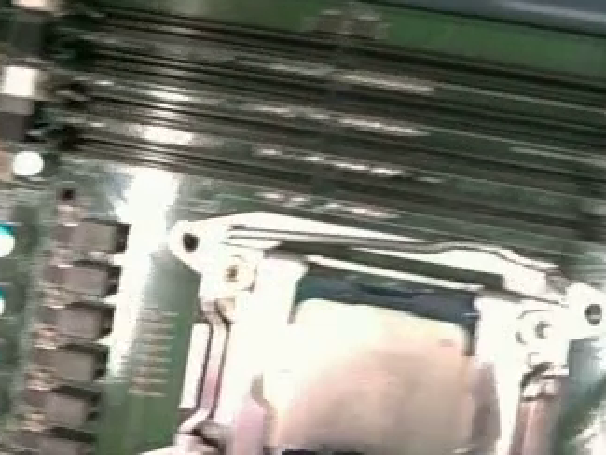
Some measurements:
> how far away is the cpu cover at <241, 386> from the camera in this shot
17.0 cm.
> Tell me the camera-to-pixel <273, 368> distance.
16.9 cm.
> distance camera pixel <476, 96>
17.0 cm.
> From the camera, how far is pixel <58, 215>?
17.8 cm.
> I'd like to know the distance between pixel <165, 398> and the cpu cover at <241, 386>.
2.0 cm.
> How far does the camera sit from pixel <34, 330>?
17.8 cm.
